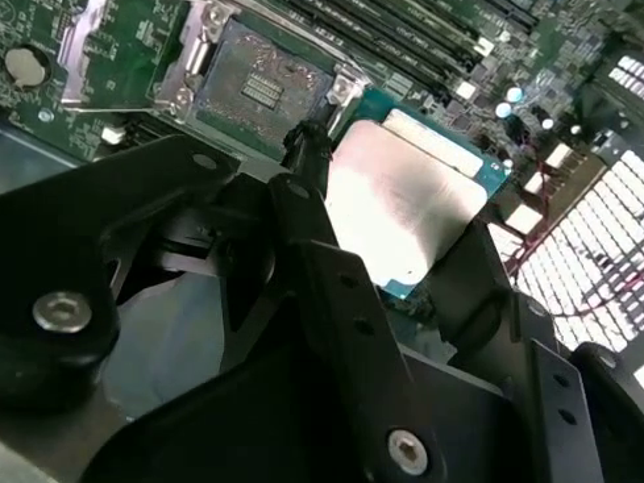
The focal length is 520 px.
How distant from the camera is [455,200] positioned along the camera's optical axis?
0.140 meters

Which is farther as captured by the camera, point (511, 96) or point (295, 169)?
point (511, 96)

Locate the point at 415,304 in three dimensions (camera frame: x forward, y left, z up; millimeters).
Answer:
(345, -62, -42)

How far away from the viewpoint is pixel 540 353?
0.312ft

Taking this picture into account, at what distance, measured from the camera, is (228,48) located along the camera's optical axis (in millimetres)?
264

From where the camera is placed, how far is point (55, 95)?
290 millimetres

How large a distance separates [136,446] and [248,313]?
49 millimetres

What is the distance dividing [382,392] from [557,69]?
24.5 centimetres

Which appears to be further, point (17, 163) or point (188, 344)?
point (17, 163)

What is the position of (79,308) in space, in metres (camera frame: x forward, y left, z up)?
(0.065, 0.029, -0.008)

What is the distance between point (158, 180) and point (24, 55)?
23.3 cm

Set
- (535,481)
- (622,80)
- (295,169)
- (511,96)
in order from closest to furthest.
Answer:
(535,481)
(295,169)
(622,80)
(511,96)

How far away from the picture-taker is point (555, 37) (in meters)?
0.249

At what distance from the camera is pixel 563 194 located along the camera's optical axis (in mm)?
270

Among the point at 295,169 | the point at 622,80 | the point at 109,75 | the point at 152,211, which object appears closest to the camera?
the point at 152,211

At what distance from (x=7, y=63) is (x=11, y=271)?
263 millimetres

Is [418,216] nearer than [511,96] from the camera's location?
Yes

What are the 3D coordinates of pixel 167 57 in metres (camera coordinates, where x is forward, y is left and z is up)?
(0.273, 0.080, 0.096)

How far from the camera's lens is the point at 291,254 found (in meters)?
0.091

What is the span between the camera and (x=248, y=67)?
0.269 meters

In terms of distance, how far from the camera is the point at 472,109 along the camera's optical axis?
0.272 m

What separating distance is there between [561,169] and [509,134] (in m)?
0.033

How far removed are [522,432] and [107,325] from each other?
6.3 cm
